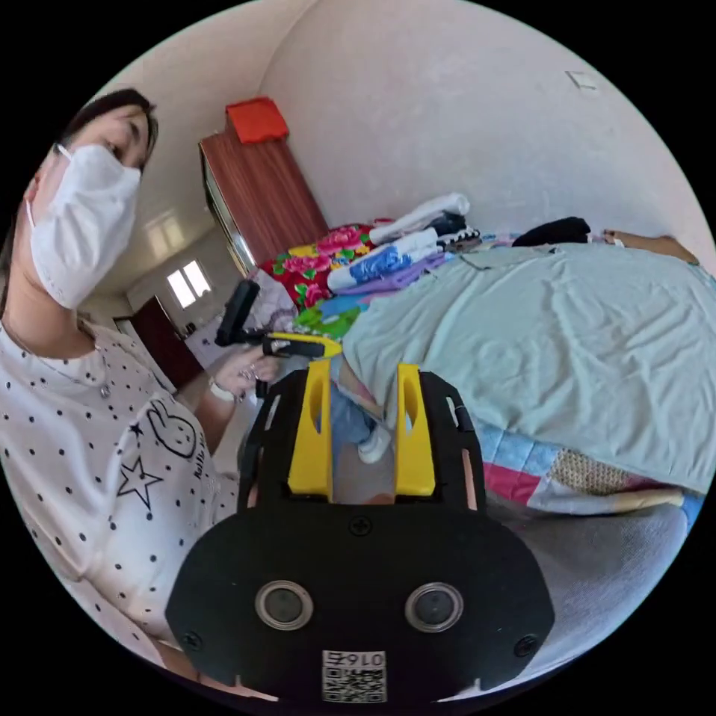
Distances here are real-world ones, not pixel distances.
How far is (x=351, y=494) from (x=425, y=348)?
787 millimetres

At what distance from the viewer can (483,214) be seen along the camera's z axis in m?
0.97

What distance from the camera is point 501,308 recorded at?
34.5 cm

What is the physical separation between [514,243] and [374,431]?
103.8 cm

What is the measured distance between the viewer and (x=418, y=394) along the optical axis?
0.299ft

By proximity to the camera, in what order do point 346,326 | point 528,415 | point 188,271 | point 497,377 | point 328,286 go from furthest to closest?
point 188,271 → point 328,286 → point 346,326 → point 497,377 → point 528,415

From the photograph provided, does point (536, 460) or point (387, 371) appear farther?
point (387, 371)

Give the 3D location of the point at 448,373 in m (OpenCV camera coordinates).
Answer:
(0.123, 0.020, 0.270)

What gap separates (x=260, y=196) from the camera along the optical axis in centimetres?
147.5

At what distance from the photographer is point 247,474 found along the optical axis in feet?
0.20

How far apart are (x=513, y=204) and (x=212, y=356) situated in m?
4.94

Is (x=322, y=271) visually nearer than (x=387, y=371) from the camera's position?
No

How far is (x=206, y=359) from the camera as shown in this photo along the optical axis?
12.120 feet

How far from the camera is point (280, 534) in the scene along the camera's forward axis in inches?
1.58

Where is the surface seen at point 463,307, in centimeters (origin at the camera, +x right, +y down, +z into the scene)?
(22.1, -10.7, 40.4)

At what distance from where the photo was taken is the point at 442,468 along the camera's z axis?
6.2 centimetres

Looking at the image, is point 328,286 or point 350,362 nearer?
point 350,362

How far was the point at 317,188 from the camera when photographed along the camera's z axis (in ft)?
5.64

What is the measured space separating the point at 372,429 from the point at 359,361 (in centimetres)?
49.4

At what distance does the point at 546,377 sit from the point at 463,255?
830mm

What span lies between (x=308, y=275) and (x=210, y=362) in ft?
12.83

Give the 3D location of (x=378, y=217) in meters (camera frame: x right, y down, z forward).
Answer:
(0.165, -1.155, 1.513)

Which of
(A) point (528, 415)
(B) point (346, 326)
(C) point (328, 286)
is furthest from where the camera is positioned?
(C) point (328, 286)
